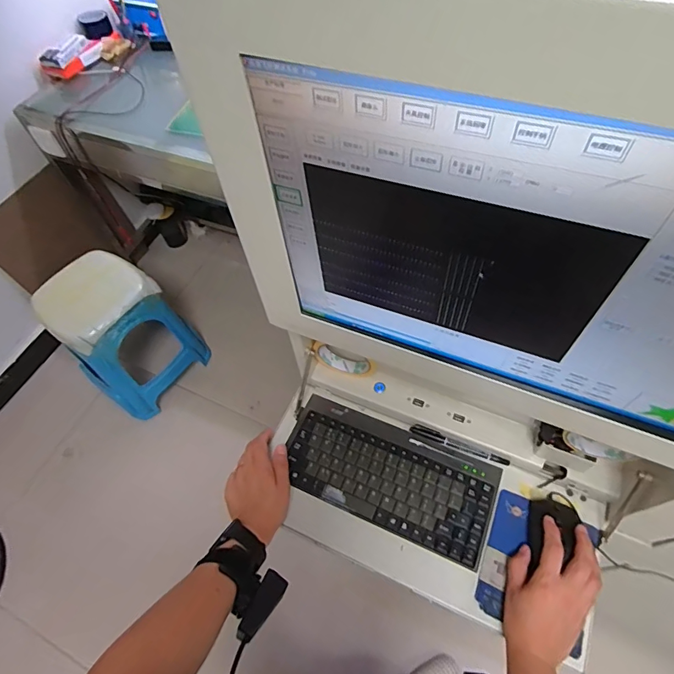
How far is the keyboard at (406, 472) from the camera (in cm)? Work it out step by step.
Edge pixels: (287, 439), (489, 521)
Actual size across the line of sight ~ 30.6 cm
Apparent size = sqrt((489 - 287)**2 + (521 - 439)**2) = 218 px
Focal length ~ 440 px
Distance = focal length * actual size / apparent size = 440 * 30.6 / 218 = 61.8 cm
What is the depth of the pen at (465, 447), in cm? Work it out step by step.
Edge pixels: (410, 427), (507, 465)
Actual size across the line of sight ~ 14.9 cm
Apparent size = sqrt((507 - 410)**2 + (465 - 427)**2) = 104 px
Distance = focal length * actual size / apparent size = 440 * 14.9 / 104 = 63.0 cm
